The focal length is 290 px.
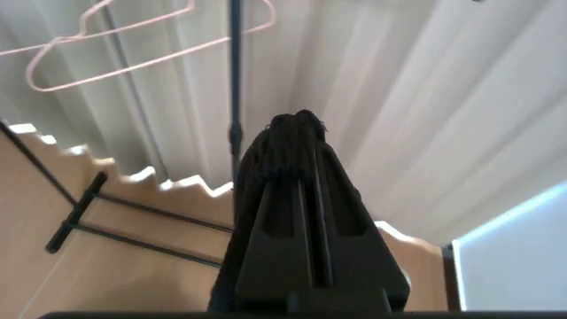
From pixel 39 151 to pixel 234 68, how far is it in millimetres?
1549

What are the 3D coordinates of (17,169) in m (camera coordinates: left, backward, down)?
(1.320, -1.416, 0.046)

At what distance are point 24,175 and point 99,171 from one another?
1.114 feet

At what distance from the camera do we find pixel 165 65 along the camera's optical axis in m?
0.921

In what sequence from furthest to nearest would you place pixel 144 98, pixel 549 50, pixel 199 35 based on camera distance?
pixel 144 98 → pixel 199 35 → pixel 549 50

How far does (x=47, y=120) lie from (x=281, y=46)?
1.248 meters

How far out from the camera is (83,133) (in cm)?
133.3

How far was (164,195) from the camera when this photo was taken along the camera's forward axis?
4.751 feet

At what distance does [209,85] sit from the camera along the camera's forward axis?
3.132 ft

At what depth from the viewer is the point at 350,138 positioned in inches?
39.64

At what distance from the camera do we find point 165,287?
119.7 centimetres

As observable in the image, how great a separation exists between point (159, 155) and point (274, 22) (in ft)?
2.727

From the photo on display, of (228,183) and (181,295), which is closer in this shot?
(181,295)

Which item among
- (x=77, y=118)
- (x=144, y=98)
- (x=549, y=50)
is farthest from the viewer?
(x=77, y=118)

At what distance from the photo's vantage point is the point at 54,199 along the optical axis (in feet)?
4.448

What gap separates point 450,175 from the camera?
1.017 m

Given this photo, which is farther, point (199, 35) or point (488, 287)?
point (488, 287)

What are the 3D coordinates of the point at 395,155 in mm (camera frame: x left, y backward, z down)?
(-402, -1010, -17)

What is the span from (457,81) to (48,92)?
1.476m

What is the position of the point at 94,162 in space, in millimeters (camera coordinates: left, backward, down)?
(988, -1503, 12)

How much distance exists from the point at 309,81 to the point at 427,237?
3.418 ft

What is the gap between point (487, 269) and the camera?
1.132 meters

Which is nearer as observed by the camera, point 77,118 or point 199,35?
point 199,35
